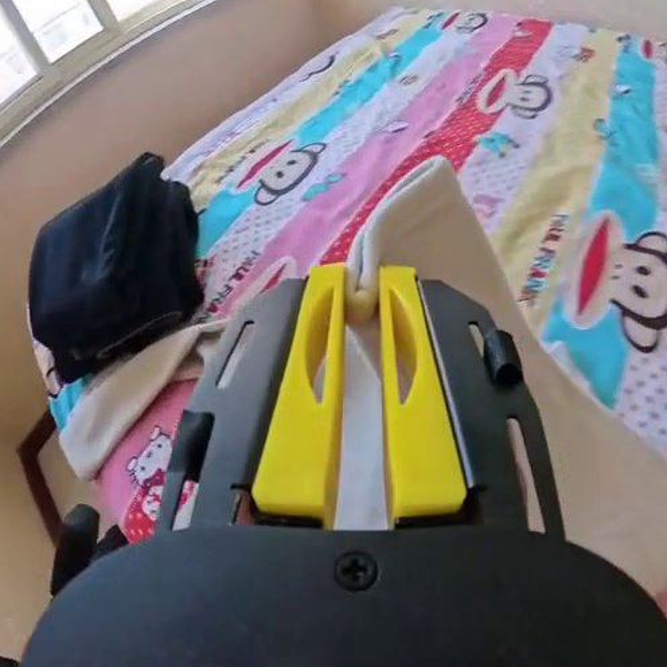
distance from camera to the black bag at x=113, y=261?
Options: 26 cm | 15 cm | 45 cm
-> 45 cm
distance from camera to the point at x=529, y=210?
Options: 68 cm | 47 cm | 23 cm | 33 cm
-> 47 cm
distance from camera to the point at x=191, y=98?
Options: 110 cm | 50 cm | 240 cm | 524 cm
-> 110 cm
